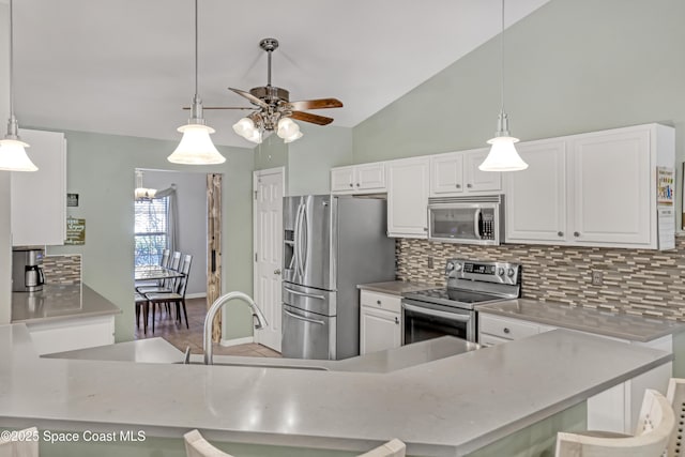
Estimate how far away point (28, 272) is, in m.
3.656
